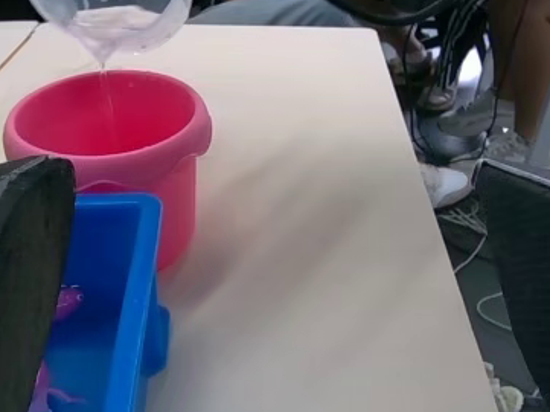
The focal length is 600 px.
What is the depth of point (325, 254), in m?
0.375
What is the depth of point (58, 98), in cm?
35.6
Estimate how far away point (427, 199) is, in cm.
42.0
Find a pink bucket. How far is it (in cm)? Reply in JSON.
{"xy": [130, 156], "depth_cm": 29.6}
